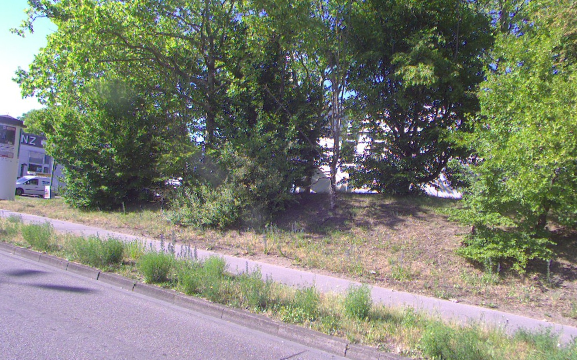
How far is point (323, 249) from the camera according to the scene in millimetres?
11660

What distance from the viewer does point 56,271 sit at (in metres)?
8.19

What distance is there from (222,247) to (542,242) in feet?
26.5

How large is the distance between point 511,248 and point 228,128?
10.6 meters

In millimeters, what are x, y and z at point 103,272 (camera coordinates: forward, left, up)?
(7915, 3400, -1640)

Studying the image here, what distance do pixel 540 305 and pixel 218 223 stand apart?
936 centimetres

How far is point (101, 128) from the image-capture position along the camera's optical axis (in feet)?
53.5

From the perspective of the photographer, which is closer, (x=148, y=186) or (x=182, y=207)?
(x=182, y=207)

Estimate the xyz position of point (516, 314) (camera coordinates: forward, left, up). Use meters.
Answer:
(7.75, -4.28, -2.42)

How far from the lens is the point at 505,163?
9490 millimetres

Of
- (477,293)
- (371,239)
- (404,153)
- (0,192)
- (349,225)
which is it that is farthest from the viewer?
(0,192)

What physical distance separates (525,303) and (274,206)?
27.3 ft

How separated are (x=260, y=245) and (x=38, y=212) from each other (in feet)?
35.9

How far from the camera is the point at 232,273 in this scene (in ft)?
28.1

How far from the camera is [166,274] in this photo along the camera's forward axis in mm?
7379

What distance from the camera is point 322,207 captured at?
1467 cm

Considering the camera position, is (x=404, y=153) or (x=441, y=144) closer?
(x=441, y=144)

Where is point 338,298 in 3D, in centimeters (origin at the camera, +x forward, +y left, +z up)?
(705, -84, -191)

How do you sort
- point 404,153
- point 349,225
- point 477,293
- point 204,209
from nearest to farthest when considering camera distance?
point 477,293 → point 349,225 → point 204,209 → point 404,153

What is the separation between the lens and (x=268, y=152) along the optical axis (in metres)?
15.4

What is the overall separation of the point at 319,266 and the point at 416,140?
20.9 ft

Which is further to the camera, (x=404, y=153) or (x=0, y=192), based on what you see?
(x=0, y=192)

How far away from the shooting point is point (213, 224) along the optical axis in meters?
13.9
